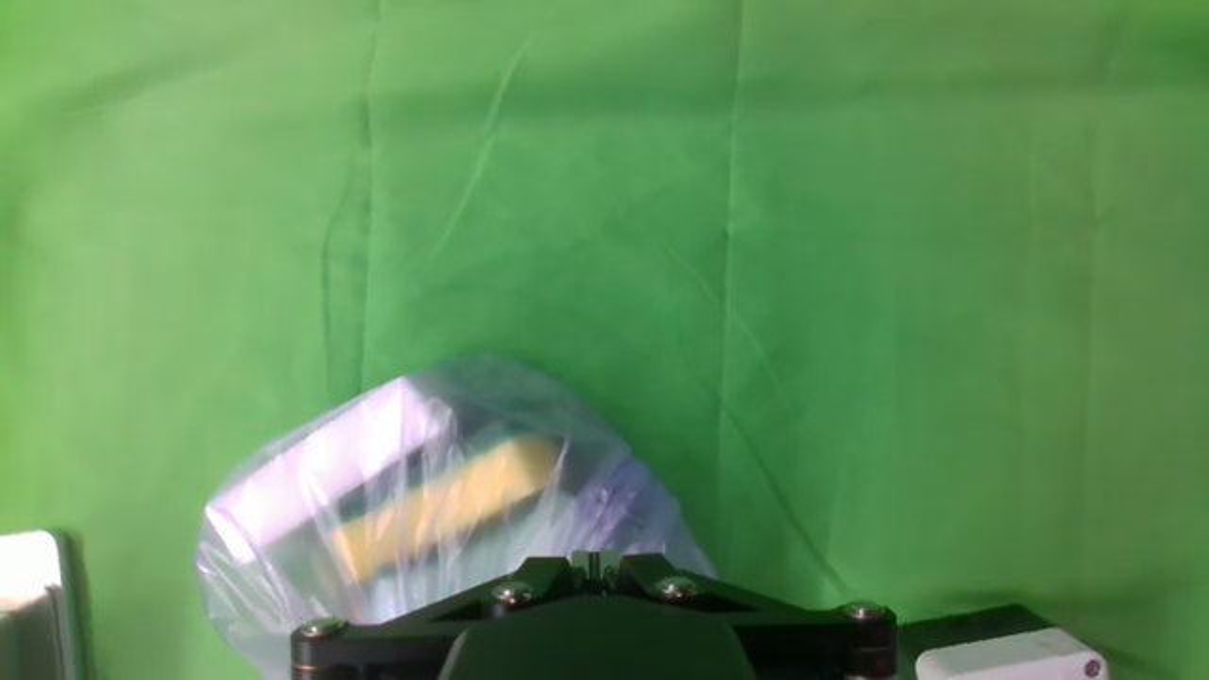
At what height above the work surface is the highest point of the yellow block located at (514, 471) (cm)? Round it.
9
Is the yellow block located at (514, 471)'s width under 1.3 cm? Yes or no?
No.
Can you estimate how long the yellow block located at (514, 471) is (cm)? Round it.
10
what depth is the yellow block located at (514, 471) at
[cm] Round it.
34
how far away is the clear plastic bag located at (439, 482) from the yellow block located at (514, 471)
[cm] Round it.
3
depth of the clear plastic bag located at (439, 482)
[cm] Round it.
34
